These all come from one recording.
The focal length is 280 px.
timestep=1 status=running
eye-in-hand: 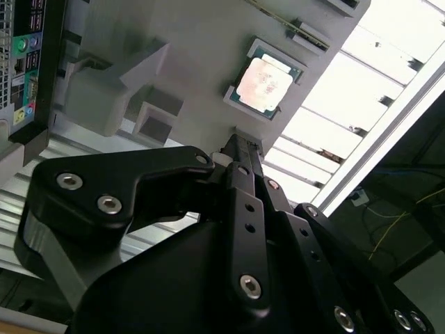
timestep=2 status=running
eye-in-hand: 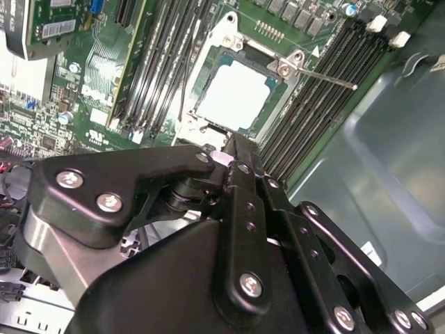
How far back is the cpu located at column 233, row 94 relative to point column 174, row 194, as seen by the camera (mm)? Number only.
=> 105
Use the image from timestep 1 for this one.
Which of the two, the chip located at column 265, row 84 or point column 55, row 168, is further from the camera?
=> chip located at column 265, row 84
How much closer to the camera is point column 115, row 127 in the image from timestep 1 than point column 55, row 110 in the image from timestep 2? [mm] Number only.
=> 77
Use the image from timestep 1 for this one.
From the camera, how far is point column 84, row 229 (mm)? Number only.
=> 66
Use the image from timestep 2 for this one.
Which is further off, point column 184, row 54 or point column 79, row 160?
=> point column 184, row 54
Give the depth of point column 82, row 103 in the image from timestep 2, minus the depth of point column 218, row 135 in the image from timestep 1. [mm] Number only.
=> -75
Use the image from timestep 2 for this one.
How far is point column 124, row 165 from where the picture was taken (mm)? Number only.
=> 84
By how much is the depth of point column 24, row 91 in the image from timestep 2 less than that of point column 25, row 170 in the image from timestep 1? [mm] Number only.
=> 129
